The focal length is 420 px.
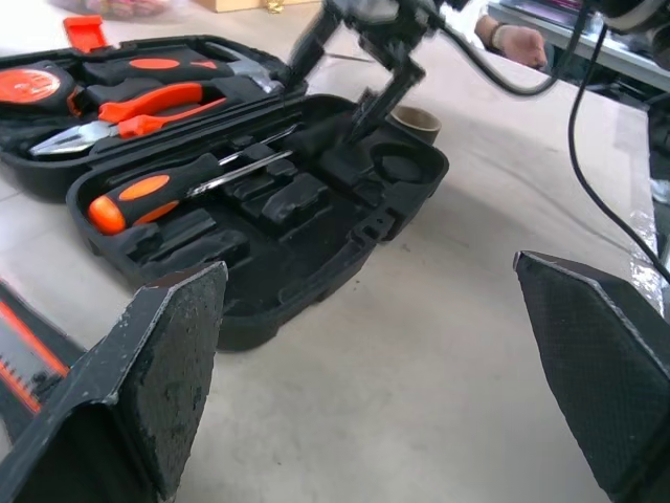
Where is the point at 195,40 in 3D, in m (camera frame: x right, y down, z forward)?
(-0.138, -0.209, 0.403)

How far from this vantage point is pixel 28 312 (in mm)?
179

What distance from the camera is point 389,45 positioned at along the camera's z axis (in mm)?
280

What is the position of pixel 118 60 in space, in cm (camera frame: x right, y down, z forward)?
(-17.9, -15.9, 33.9)

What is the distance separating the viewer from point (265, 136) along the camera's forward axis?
320 mm

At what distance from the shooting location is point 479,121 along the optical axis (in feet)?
1.549

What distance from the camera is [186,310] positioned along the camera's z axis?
76 millimetres

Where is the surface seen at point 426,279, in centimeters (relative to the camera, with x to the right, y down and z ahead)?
(5.8, 1.7, 26.3)

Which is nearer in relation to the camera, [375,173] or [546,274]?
[546,274]

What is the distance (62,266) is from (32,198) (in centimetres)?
6.3

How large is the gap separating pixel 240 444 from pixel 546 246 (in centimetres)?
26.8

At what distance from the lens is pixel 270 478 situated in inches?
6.32

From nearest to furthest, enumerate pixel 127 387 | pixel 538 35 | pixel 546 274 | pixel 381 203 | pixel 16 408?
pixel 127 387 → pixel 546 274 → pixel 16 408 → pixel 381 203 → pixel 538 35

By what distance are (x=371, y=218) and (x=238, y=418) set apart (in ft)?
0.451

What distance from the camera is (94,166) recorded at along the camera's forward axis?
0.771 feet

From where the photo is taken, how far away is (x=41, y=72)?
0.952ft

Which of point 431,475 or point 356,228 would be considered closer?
point 431,475

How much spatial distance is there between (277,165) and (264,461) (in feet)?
0.602

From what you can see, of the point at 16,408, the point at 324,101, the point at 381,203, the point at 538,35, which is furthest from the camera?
the point at 538,35

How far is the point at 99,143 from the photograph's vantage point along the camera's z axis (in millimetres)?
253

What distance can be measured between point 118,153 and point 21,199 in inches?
2.36

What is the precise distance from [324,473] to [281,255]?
11.7 cm

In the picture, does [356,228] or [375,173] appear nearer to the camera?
[356,228]
